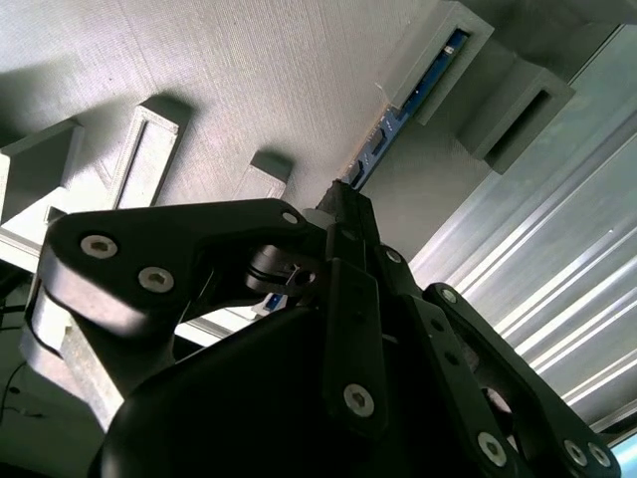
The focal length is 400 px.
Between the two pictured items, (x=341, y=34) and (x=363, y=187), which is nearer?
(x=341, y=34)

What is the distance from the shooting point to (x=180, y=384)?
6.2 cm

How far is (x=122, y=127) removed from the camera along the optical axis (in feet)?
0.538

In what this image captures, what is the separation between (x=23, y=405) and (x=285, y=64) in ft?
6.541

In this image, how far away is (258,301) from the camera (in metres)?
0.113

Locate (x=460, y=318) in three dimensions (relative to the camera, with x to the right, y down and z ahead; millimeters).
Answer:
(42, 24, 116)

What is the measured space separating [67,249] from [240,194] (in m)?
0.101

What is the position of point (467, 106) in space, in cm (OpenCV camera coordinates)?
(5.9, -5.1, 15.4)

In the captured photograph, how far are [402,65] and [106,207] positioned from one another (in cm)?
13.6

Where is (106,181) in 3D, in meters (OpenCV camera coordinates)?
(-0.096, -0.025, 0.178)

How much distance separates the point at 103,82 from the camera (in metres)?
0.154

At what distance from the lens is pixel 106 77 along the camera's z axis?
6.03 inches

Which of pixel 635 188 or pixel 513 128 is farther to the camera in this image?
pixel 635 188

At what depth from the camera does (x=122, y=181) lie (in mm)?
165

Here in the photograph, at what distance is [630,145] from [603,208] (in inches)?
1.19

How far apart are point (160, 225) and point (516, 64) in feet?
0.442

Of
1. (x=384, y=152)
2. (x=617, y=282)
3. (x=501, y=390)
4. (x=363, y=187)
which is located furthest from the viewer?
(x=617, y=282)

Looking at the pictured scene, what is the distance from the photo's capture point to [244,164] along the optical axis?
0.171m

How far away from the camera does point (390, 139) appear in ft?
0.488

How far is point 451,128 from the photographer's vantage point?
16.0cm

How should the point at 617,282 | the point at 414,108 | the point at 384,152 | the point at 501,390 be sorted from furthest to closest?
the point at 617,282 > the point at 384,152 > the point at 414,108 > the point at 501,390

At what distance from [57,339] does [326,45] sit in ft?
0.413
